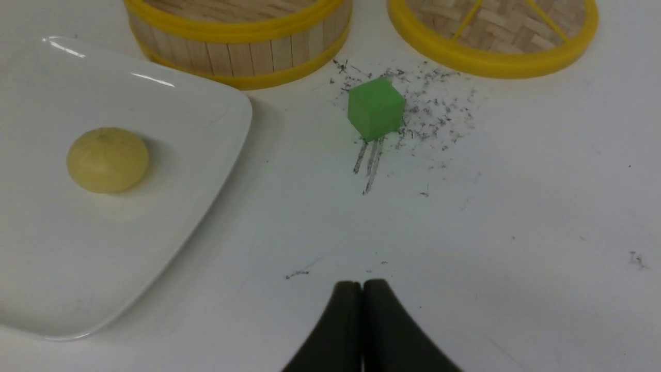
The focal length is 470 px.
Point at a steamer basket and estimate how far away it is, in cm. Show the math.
Pixel: (238, 52)
Edge pixels: (139, 45), (343, 45)
Size in pixels = 343 - 139 = 204 px
Actual size ≈ 18.9 cm
Depth = focal length × actual size / size in pixels = 470 × 18.9 / 204 = 43.5 cm
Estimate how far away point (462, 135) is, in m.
0.413
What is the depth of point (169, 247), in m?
0.329
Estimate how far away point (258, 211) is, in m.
0.360
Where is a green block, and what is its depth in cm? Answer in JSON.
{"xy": [375, 106], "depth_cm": 37.9}
